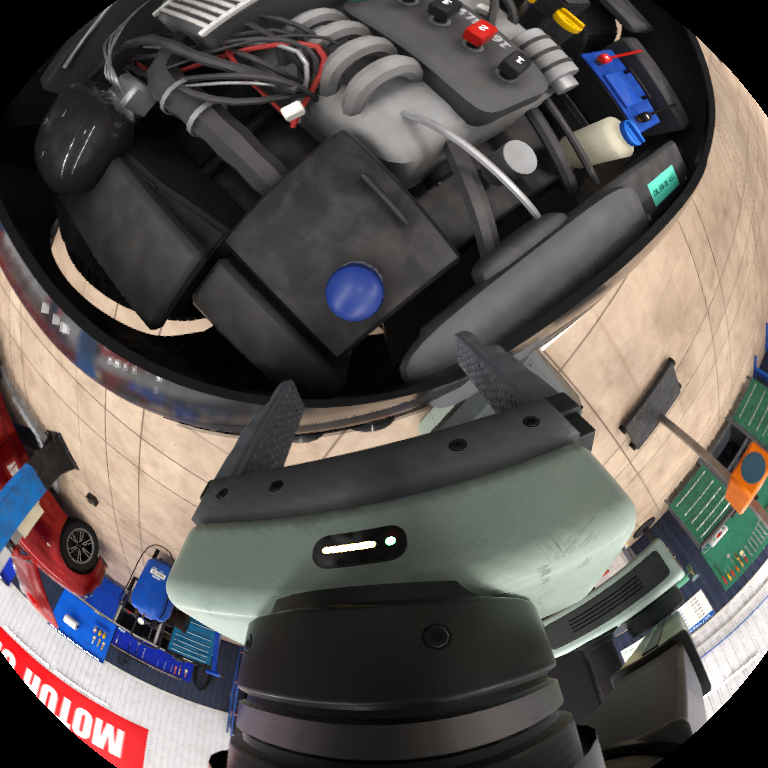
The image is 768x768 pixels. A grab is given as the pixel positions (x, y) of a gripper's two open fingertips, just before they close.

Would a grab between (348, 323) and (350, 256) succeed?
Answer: Yes

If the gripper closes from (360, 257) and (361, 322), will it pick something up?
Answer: Yes

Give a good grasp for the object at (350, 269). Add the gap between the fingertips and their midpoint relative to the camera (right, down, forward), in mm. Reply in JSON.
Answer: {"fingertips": [[323, 277], [386, 304]], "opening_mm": 90, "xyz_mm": [-37, -120, 348]}

